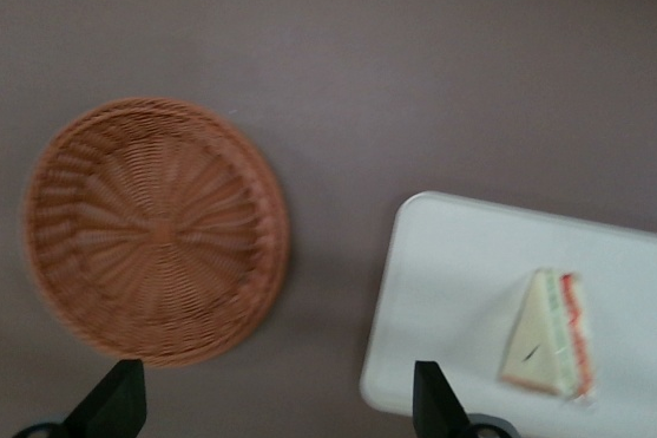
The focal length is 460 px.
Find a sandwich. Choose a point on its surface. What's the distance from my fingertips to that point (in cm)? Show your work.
Where the fingertips would meet: pixel (283, 366), depth ~ 16.3 cm
Sandwich: pixel (550, 333), depth ~ 53.4 cm
Forward = object depth - fingertip depth = 53.4 - 16.3 = 37.1 cm
Right of the fingertips ~ 28.6 cm
Down from the fingertips ~ 8.1 cm
Straight-line distance = sqrt(forward**2 + right**2 + down**2) = sqrt(37.1**2 + 28.6**2 + 8.1**2) = 47.5 cm
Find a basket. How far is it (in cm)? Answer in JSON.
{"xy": [155, 231], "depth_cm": 53.3}
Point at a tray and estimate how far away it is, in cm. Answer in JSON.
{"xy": [444, 298], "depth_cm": 53.7}
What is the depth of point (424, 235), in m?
0.530
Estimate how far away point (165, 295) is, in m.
0.540
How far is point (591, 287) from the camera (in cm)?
52.8
